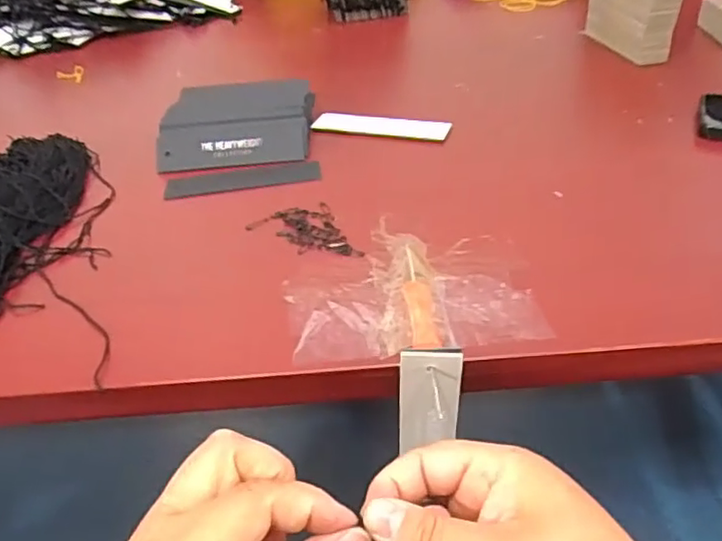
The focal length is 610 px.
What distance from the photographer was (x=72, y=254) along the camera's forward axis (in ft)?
1.441

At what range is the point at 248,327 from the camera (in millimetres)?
363

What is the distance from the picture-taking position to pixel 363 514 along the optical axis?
0.242 metres

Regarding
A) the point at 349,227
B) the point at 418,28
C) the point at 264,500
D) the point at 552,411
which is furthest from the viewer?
the point at 552,411

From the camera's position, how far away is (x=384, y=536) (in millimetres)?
238

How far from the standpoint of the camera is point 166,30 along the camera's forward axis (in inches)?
35.39

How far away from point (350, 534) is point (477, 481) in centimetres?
5.6

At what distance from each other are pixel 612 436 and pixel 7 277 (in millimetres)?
1075

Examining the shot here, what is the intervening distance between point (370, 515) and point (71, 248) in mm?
316

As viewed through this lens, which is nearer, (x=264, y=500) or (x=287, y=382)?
(x=264, y=500)

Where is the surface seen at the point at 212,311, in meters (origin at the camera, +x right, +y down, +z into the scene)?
(-0.092, 0.025, 0.379)

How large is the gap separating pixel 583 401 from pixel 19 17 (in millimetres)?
1136

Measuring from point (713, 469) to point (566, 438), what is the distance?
0.256 m

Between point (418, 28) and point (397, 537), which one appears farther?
point (418, 28)

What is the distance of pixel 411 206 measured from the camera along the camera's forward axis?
1.501 ft

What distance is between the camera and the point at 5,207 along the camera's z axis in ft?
1.505

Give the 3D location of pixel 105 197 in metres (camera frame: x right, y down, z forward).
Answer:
(-0.209, -0.060, 0.504)

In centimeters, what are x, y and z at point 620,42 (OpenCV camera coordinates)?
(28.4, -25.0, 66.9)

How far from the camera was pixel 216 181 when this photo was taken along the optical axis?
51.4cm

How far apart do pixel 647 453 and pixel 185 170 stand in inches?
39.53

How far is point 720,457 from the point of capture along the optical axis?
3.620ft

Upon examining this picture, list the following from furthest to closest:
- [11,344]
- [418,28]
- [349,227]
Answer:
1. [418,28]
2. [349,227]
3. [11,344]

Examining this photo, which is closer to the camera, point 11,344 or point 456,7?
point 11,344
